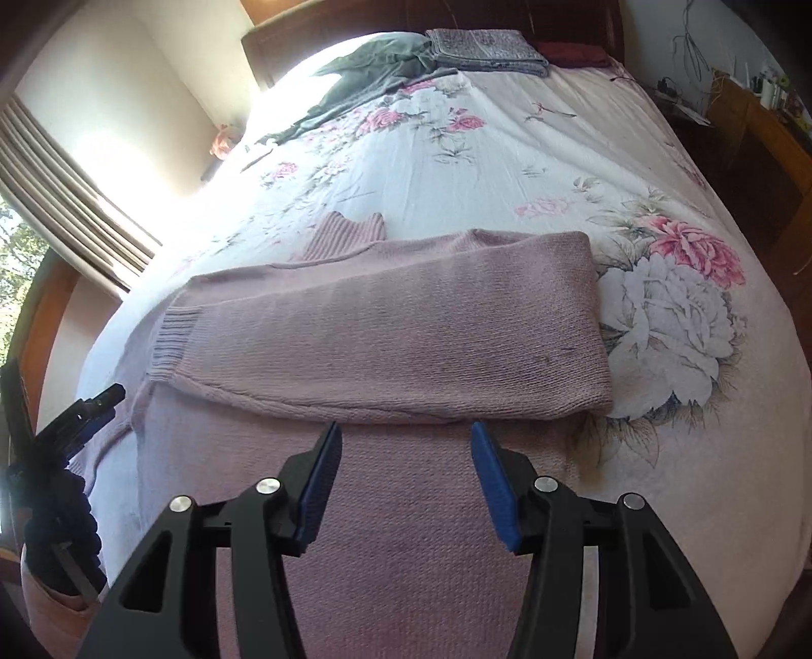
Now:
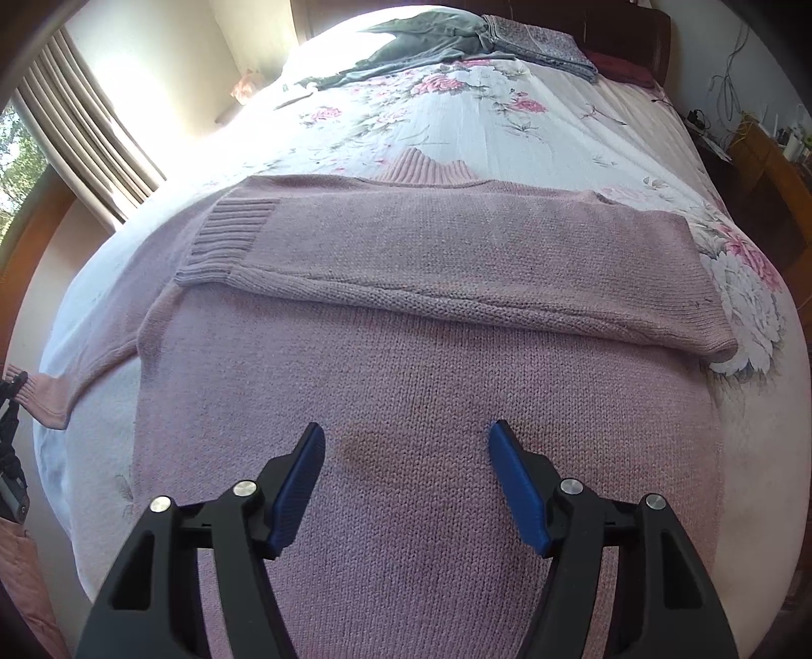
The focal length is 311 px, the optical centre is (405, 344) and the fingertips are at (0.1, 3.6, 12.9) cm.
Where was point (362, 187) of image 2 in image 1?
[271, 275]
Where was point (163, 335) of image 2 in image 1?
[145, 419]
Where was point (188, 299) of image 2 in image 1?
[156, 392]
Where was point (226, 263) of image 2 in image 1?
[169, 370]
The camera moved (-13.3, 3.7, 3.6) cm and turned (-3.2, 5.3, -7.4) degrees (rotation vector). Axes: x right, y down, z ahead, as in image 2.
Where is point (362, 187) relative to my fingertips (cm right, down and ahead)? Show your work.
In image 1: (271, 275)
Lens distortion: too large to triangulate
Depth ≈ 28.1 cm
Right of the camera ≈ -4.3 cm
Down from the camera ≈ -15.8 cm
Offset = (right, down, depth) − fingertips = (-4.3, -15.8, 28.1) − (0.1, 3.6, 12.9) = (-4.4, -19.4, 15.2) cm
Is that point where the fingertips would close? no
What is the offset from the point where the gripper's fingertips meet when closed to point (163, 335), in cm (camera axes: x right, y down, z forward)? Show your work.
In image 1: (145, 419)
Lens distortion: too large to triangulate
Depth ≈ 18.9 cm
Right of the camera ≈ -18.9 cm
Down from the camera ≈ -0.7 cm
Offset = (right, down, depth) − fingertips = (-18.9, -0.7, 18.9) − (0.1, 3.6, 12.9) = (-19.0, -4.3, 6.0) cm
Is that point where the fingertips would close? no
